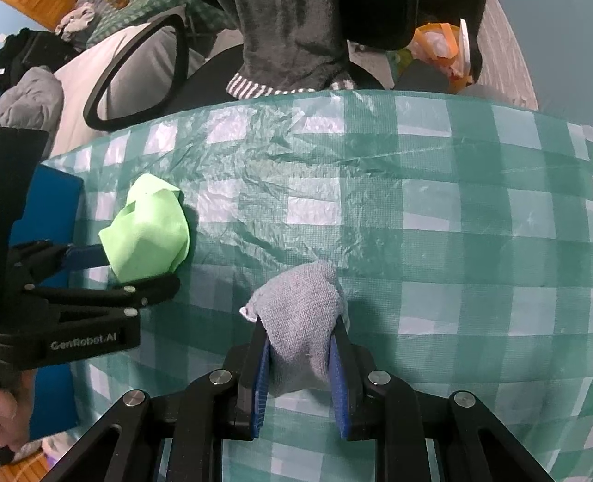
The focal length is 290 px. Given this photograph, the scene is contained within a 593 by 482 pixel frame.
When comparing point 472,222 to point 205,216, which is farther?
point 205,216

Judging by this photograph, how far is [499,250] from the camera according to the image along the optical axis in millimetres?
133

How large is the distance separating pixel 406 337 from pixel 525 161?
0.14 m

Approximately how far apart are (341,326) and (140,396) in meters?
0.07

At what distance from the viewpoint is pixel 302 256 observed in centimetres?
16.7

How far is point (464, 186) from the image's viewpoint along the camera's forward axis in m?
0.14

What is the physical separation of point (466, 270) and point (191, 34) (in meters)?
1.48

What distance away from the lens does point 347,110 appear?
171 mm

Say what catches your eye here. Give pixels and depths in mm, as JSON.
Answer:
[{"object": "bunched grey cloth", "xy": [305, 305], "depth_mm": 99}]

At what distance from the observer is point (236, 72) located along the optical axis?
1.556ft

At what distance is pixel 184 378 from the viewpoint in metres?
0.18

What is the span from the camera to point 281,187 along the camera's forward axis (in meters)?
0.18

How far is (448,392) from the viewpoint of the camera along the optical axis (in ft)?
0.43

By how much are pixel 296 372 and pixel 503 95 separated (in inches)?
24.25

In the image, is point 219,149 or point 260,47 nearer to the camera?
point 219,149

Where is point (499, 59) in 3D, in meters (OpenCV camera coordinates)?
(0.543, -0.497, 0.502)

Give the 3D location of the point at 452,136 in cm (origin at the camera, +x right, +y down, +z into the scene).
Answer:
(9.6, -6.5, 14.9)
